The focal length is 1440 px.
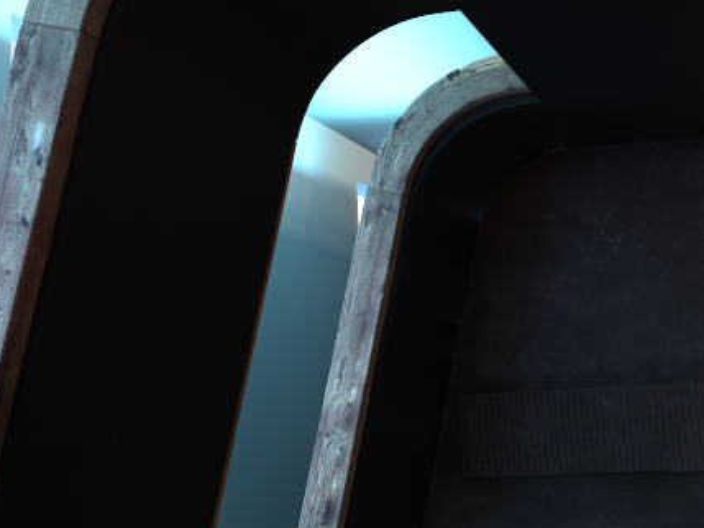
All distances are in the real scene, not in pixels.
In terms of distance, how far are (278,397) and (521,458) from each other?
141 cm

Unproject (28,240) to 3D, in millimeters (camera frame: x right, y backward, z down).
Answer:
(-812, -3633, -60)

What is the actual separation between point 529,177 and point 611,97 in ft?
5.29

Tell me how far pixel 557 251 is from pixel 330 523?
228 centimetres

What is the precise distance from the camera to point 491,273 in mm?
8330

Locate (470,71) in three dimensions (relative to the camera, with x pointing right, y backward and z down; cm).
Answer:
(56, -675, -90)

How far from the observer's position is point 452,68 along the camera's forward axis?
8.26 metres

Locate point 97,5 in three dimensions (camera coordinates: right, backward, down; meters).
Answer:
(-0.66, -3.68, -0.67)

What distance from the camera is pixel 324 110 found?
30.4 ft

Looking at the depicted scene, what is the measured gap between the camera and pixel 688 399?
796 cm

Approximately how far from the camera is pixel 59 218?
373 centimetres

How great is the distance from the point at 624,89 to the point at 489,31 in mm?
1369

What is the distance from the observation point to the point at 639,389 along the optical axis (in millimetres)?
8030

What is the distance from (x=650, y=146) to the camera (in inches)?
320

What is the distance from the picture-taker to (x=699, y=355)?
798 cm

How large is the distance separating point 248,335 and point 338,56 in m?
1.04

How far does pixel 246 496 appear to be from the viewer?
791 cm

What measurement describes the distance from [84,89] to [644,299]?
497 cm
